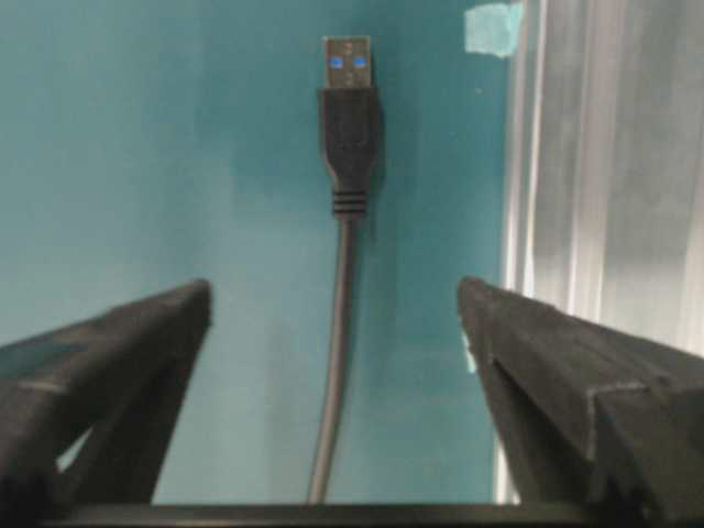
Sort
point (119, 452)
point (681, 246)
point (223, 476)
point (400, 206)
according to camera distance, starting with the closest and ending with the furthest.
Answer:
point (119, 452) < point (681, 246) < point (400, 206) < point (223, 476)

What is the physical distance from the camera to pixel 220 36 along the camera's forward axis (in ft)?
0.621

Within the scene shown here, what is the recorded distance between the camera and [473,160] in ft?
0.662

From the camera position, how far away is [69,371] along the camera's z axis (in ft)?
0.302

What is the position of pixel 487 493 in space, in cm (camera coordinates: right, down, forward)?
(4.7, 7.3, 23.9)

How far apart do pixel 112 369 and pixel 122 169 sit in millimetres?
112

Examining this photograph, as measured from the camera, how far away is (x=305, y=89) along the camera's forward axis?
195 mm

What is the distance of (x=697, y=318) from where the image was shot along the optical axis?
0.628 ft

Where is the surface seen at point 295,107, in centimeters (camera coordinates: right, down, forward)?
(-1.4, -4.6, 19.6)

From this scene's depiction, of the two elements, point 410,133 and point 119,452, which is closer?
point 119,452

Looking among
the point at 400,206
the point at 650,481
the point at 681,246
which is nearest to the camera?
the point at 650,481

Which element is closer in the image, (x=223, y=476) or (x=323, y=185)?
(x=323, y=185)

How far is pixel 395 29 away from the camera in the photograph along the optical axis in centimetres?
19.0

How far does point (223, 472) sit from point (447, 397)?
0.077 meters

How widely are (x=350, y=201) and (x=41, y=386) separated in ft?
0.395

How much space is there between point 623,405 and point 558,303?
10.9 centimetres

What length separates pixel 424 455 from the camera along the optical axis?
234mm

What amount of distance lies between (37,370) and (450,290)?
142 mm

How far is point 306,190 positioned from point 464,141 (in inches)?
1.84

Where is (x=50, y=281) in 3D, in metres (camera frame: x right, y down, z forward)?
(-0.088, 0.002, 0.211)

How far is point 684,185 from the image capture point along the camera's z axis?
17.9cm

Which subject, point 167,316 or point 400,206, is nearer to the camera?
point 167,316

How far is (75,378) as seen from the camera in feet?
0.298
